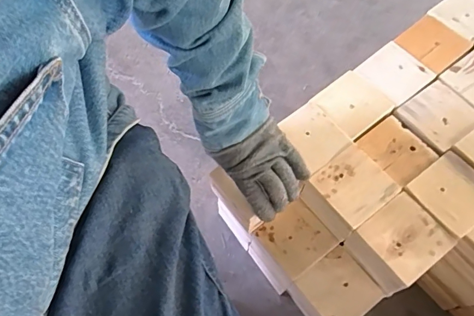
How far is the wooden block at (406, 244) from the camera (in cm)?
58.5
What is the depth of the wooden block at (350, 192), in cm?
61.2
